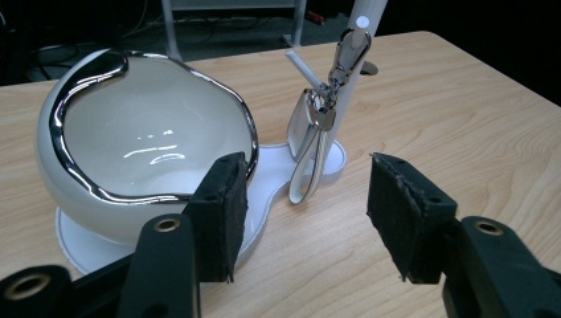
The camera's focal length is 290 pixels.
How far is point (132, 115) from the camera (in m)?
0.22
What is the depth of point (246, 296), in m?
0.21
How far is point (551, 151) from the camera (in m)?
0.37
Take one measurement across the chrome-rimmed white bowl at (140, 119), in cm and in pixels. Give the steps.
Real size ≈ 13.0 cm
Edge pixels: (48, 186), (223, 85)
Apparent size = sqrt((223 - 48)^2 + (186 - 85)^2) = 202 px
